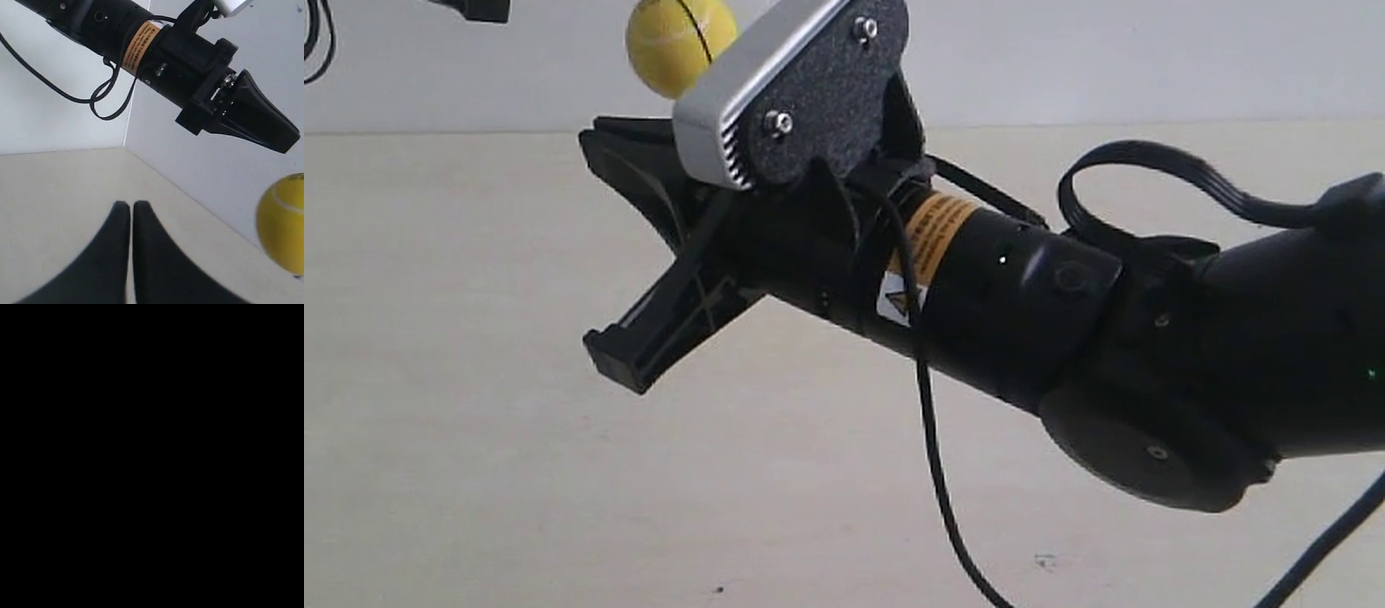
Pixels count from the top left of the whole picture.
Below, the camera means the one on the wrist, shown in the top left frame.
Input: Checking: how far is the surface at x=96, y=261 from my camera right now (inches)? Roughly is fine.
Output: Its depth is about 3 inches.
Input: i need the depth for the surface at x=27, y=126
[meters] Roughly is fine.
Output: 0.77 meters or so.
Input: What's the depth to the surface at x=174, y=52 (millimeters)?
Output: Depth: 279 millimeters.
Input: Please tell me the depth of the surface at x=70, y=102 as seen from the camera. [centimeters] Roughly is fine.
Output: Roughly 80 centimeters.
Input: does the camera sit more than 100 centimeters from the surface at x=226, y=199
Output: No.
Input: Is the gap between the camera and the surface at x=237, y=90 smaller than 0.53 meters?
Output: Yes.
